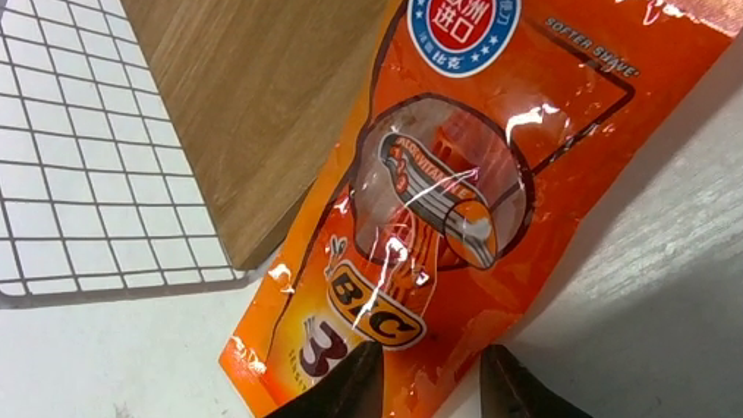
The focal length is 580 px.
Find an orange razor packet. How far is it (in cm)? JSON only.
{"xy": [542, 46], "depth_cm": 10.9}
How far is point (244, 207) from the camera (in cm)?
19.0
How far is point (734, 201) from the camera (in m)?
0.114
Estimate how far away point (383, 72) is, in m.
0.129
